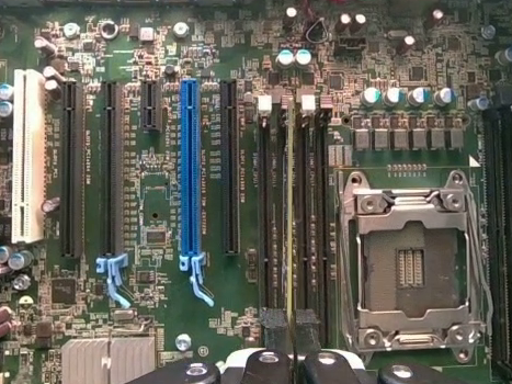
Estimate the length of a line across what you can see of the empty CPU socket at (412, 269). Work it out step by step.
True size ≈ 8.4 cm
Opposite edges: (410, 189), (414, 348)
Apparent size = √((414 - 410)² + (348 - 189)²) = 159 px
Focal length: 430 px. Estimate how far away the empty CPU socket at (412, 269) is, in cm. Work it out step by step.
Depth = focal length · true size / apparent size = 430 · 8.4 / 159 = 22.7 cm
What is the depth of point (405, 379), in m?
0.085
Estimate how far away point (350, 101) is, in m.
0.238
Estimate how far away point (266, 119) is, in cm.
22.4
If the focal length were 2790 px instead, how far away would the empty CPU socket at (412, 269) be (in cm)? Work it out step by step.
Depth = focal length · true size / apparent size = 2790 · 8.4 / 159 = 147.4 cm
